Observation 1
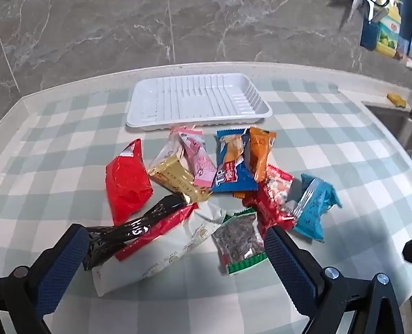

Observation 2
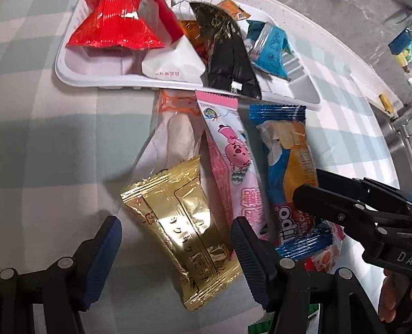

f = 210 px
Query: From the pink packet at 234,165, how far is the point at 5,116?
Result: It's about 7.9 in.
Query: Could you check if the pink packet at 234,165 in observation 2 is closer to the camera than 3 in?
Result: no
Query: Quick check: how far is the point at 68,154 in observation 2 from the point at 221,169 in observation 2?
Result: I'd say 4.7 in.
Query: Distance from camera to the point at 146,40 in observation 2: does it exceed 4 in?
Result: yes
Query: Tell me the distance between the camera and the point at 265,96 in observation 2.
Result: It's roughly 8.1 in from the lens.
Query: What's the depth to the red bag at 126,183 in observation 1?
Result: Roughly 11.6 in from the viewpoint.
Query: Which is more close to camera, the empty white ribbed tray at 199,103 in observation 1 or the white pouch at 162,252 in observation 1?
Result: the white pouch
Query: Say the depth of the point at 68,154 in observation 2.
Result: Around 5.4 in.
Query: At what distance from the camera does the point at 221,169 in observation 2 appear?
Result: I'd estimate 6.5 in.
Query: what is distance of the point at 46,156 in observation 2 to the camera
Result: That's 5.1 in.
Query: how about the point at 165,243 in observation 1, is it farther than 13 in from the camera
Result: no
